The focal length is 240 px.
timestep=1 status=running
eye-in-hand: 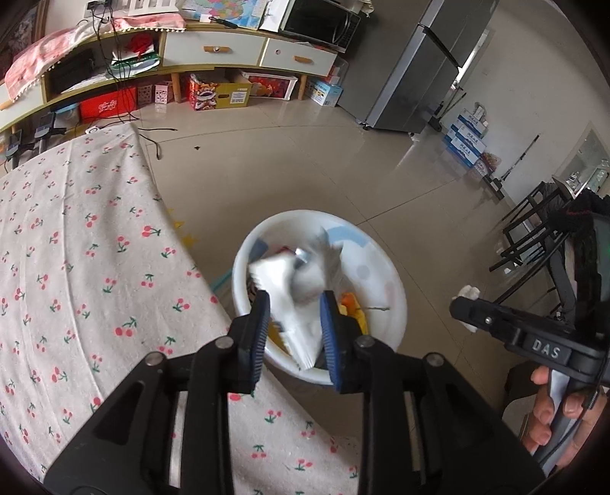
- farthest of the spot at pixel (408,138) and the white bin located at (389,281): the spot at pixel (408,138)
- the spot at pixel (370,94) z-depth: 120.0 cm
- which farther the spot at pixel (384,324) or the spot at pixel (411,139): the spot at pixel (411,139)
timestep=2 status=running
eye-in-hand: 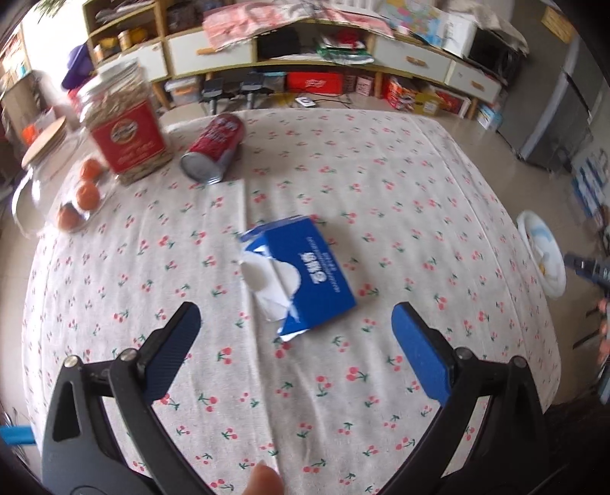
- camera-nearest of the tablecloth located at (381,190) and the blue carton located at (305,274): the blue carton
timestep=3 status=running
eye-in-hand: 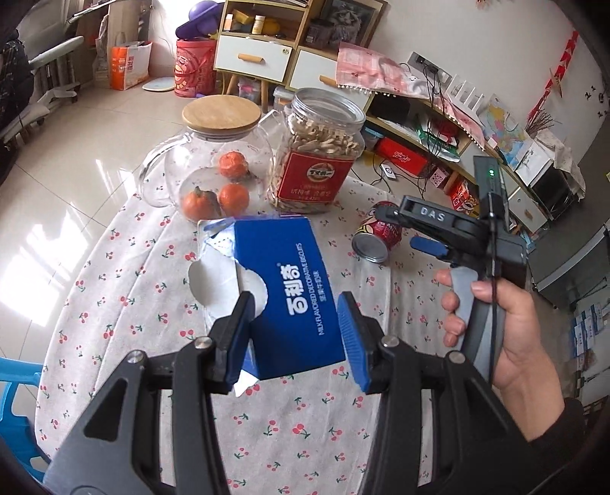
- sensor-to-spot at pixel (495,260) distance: 12.8 cm
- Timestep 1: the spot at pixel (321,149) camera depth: 99.1 cm
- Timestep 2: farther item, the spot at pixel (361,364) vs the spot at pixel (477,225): the spot at pixel (477,225)
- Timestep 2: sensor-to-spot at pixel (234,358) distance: 16.2 cm
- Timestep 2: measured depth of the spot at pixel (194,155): 21.2 cm
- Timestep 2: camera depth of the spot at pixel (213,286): 19.2 cm
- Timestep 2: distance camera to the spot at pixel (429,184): 27.5 cm
